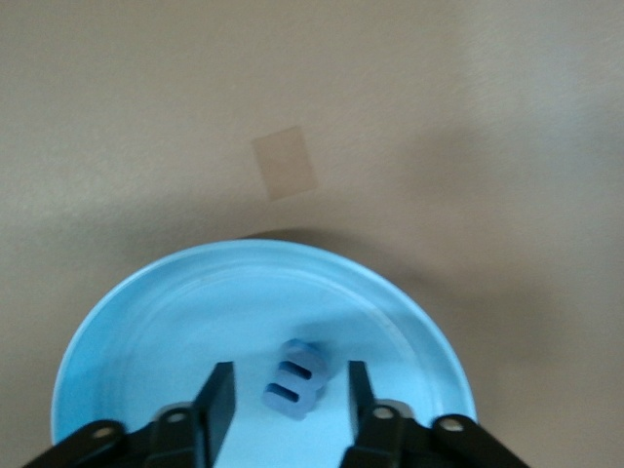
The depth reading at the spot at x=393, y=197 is 178 millimetres.
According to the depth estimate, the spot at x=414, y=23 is 165 millimetres from the camera.
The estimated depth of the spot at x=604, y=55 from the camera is 163 millimetres.
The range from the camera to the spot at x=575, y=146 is 170 millimetres.
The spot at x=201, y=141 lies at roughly 178 millimetres from the camera.
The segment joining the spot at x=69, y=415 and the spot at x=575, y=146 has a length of 267 millimetres.
